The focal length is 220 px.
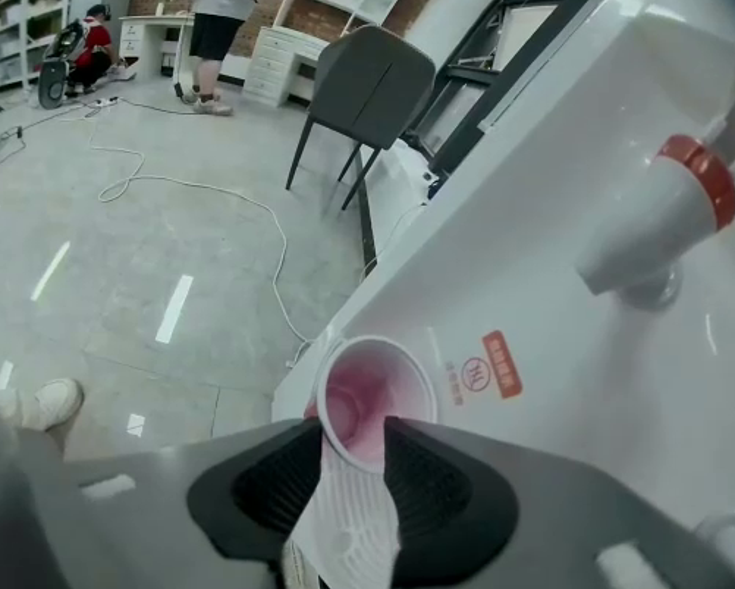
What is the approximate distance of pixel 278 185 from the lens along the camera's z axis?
106.5cm

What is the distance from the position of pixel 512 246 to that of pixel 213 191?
1.128 metres

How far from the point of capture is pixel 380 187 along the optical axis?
1112 mm

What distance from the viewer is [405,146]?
132.4 cm

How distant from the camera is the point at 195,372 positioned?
463 millimetres

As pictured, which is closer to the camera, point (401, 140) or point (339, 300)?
point (339, 300)

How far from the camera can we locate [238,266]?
70.1 cm

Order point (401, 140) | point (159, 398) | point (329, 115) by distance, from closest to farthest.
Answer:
point (159, 398) → point (329, 115) → point (401, 140)

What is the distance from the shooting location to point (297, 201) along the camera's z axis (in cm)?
106.4

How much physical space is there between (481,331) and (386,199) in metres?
1.020

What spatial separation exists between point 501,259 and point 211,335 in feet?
2.226

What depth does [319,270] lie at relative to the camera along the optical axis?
0.882 meters

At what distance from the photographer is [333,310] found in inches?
31.83

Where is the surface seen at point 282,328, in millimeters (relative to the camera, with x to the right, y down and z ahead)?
(-269, 106, 667)

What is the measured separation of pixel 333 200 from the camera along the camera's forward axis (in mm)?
1235

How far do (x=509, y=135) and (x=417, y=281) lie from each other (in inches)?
3.77

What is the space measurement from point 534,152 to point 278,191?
119.0 centimetres

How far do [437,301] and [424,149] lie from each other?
65.50 inches

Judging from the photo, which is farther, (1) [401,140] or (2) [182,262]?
(1) [401,140]

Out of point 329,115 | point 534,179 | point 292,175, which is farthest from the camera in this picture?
point 292,175

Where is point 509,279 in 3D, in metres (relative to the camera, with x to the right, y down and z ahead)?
(0.075, -0.008, 0.108)

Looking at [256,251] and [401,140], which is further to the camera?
[401,140]

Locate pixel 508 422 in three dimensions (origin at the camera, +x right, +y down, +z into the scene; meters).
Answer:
(0.069, 0.061, 0.089)
